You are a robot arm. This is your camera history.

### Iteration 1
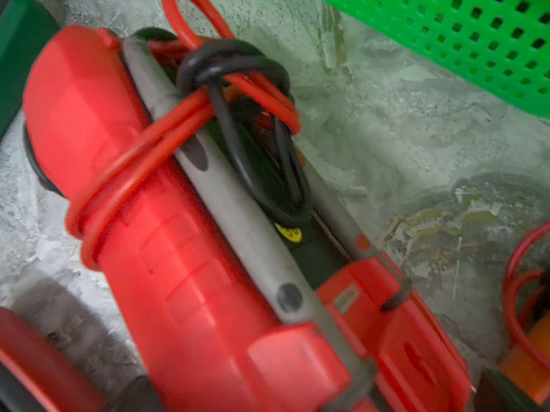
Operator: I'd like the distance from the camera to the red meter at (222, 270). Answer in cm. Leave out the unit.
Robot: 8.2
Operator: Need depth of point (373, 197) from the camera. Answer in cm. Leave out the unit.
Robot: 15.9
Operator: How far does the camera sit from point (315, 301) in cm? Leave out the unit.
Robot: 7.7

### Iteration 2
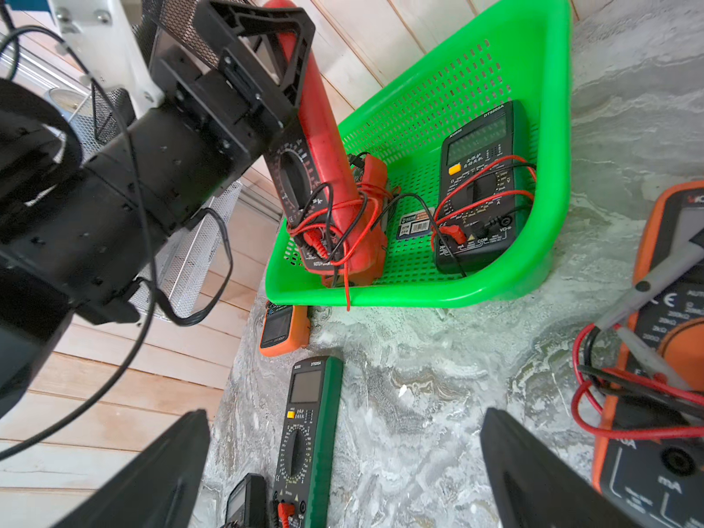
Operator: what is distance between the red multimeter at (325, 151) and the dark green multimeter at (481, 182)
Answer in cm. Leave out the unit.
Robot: 15.1
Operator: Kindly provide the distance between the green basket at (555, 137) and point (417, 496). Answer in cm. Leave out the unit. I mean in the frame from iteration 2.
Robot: 27.8

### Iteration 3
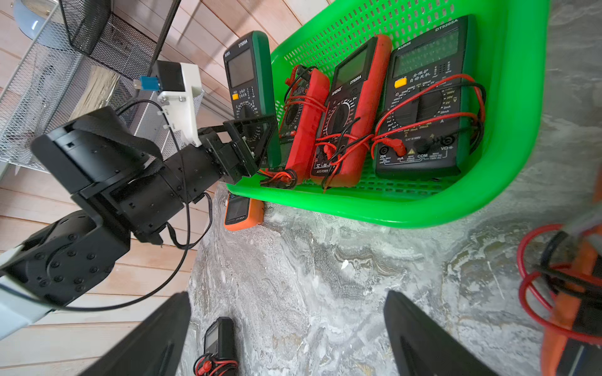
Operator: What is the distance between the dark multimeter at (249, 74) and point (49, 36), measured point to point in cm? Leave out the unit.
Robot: 45.0

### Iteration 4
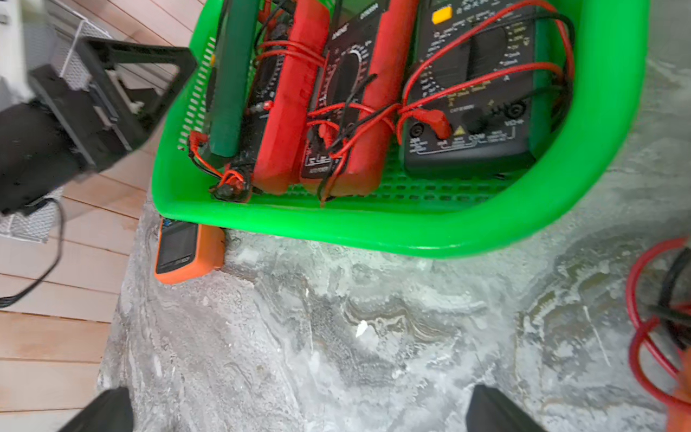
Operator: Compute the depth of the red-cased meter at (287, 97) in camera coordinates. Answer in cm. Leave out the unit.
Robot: 30.8
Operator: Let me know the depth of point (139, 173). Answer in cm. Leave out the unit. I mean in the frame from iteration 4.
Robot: 64.9

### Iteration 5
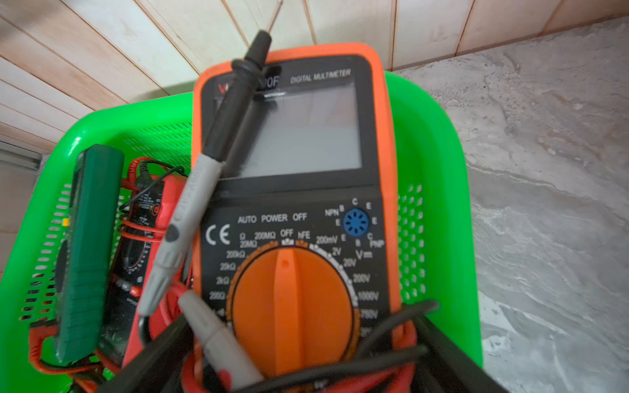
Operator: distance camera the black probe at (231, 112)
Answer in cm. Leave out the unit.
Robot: 8.0

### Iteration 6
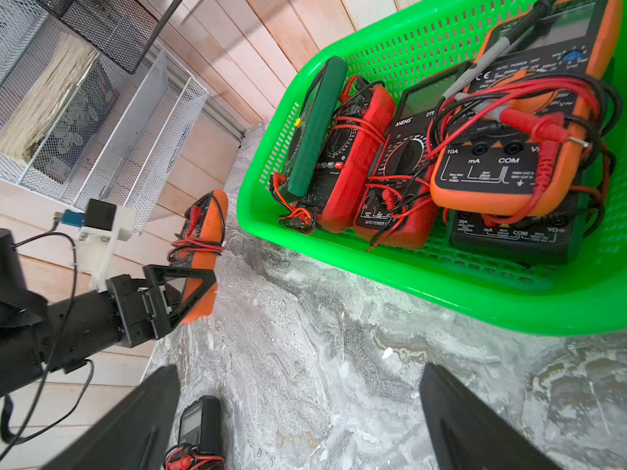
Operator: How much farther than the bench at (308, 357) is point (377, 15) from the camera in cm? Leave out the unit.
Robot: 7.0
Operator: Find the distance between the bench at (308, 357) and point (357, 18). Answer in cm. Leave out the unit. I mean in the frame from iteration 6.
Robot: 46.1
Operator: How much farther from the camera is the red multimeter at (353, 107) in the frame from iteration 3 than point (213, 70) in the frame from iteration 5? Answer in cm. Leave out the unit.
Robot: 17.1
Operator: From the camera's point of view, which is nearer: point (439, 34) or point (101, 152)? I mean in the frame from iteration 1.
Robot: point (101, 152)
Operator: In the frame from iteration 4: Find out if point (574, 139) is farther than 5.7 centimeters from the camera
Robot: yes
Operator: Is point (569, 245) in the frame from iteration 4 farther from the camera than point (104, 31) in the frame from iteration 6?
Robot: no
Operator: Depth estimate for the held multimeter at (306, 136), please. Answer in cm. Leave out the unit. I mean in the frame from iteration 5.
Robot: 8.5
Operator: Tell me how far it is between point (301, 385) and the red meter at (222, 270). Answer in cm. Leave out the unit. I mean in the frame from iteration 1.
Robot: 2.9
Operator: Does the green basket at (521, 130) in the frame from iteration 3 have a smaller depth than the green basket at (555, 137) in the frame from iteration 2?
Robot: yes
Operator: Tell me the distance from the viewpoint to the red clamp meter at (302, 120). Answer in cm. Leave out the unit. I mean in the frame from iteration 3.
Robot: 32.0
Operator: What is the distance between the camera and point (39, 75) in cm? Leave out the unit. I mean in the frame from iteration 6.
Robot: 37.4
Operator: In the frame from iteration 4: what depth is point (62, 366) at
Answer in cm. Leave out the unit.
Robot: 55.6
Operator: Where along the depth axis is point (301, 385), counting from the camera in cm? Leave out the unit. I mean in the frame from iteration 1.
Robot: 7.1
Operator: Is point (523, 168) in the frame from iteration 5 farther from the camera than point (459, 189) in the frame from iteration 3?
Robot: yes
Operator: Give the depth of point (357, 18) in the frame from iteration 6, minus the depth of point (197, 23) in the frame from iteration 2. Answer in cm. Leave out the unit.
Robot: 24.8
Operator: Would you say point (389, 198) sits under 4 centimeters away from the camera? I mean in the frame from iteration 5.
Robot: no
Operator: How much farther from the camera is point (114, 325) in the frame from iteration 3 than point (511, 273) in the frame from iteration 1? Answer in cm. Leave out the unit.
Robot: 42.0
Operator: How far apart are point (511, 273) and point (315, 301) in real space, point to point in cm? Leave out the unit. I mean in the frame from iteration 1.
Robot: 10.1
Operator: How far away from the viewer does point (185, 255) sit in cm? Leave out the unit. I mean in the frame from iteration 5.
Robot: 7.6
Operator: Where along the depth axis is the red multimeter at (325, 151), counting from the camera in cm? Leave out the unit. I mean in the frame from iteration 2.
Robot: 22.8
